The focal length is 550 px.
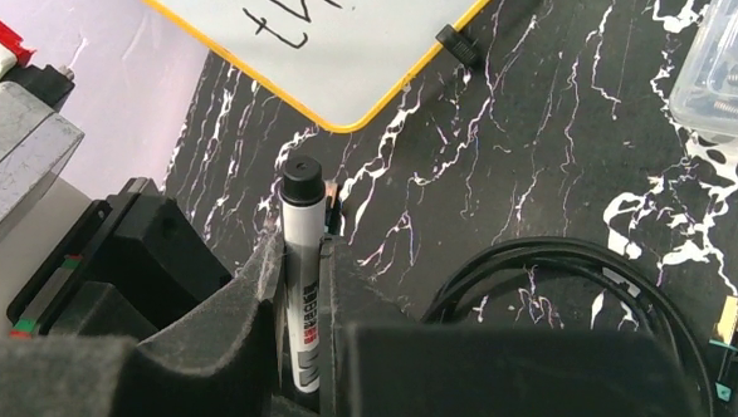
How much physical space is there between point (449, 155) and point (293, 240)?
26.9 centimetres

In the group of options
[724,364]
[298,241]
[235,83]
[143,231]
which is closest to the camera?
[298,241]

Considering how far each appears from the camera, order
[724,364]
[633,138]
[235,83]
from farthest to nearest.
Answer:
[235,83] → [633,138] → [724,364]

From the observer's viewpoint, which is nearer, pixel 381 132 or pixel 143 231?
pixel 143 231

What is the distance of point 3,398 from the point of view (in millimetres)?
31

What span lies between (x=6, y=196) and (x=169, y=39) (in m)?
0.66

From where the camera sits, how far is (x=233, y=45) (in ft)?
1.25

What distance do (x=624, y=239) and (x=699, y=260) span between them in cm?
3.6

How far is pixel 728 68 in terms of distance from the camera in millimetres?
247

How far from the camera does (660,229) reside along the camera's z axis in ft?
0.92

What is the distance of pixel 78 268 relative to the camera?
16.4 centimetres

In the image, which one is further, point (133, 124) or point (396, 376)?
point (133, 124)

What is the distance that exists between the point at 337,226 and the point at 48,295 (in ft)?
0.96

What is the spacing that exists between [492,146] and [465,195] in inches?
1.43

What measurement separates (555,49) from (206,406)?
0.35 meters

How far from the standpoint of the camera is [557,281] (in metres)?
0.31

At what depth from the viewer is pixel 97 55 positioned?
0.66 metres

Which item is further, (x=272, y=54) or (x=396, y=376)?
(x=272, y=54)

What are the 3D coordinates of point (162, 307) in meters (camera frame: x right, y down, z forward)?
(-0.073, 0.035, 0.190)

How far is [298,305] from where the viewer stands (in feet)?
0.42

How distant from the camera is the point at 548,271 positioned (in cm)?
31.4

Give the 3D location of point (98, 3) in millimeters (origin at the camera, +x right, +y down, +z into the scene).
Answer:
(-338, -256, 645)

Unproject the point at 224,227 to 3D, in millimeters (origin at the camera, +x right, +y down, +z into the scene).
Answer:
(-151, 20, 562)
